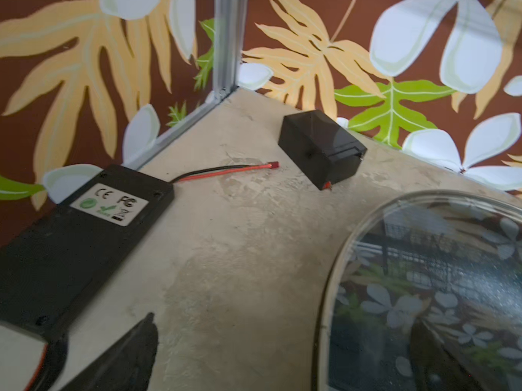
the depth at the small black box at (324, 150)? Use a full sentence.
In this image, the depth of the small black box at (324, 150) is roughly 0.31 m.
How far should the jaws open to grab the small black box at (324, 150)? Use a full sentence.
Measured across, the small black box at (324, 150) comes to 0.08 m.
What's the actual width across the white label at (104, 201)? Use a full sentence.
To grasp the white label at (104, 201), the gripper must open about 0.03 m.
Please determine how far apart the white label at (104, 201) and the small black box at (324, 150) are. Use a full sentence.
A straight line from the white label at (104, 201) to the small black box at (324, 150) would be 0.23 m long.
I wonder which is bigger, the white label at (104, 201) or the small black box at (324, 150). Use a full sentence.
In actual size, the bigger of the small black box at (324, 150) and the white label at (104, 201) is the small black box.
